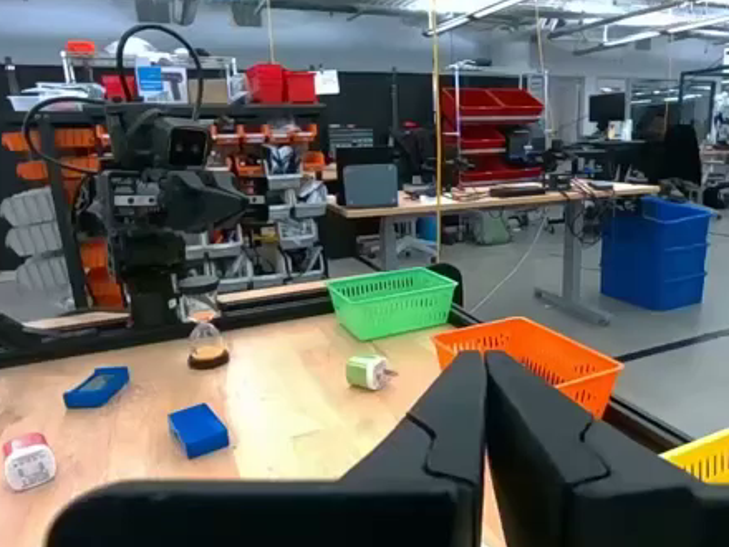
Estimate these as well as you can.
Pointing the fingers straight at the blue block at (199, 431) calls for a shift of 0.206 m left and 0.218 m down.
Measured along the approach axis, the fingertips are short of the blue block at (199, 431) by 0.282 m.
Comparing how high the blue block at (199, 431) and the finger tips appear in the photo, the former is lower.
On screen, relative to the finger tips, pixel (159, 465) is lower.
